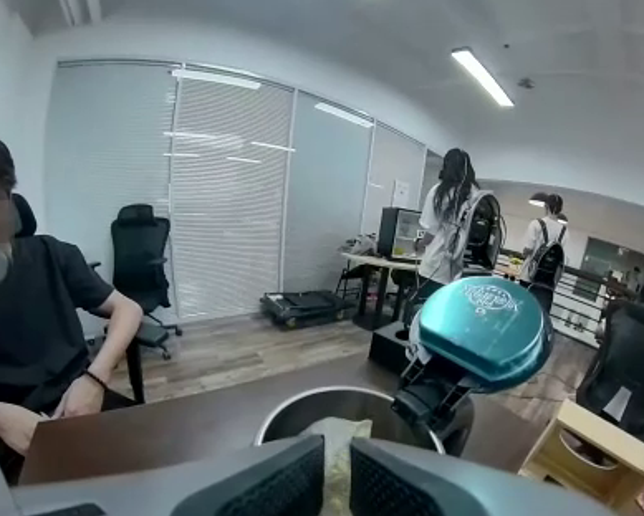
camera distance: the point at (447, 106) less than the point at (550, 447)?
no

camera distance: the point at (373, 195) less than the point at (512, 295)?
no

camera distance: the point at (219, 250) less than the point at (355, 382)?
no

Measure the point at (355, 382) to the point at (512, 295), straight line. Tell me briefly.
Best guess: 39.4 centimeters.

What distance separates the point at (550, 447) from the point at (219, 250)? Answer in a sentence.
I get 257.2 centimeters.

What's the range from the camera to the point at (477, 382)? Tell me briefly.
Looks like 11.2 centimeters.

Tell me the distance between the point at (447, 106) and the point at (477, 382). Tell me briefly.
roughly 498.4 centimeters

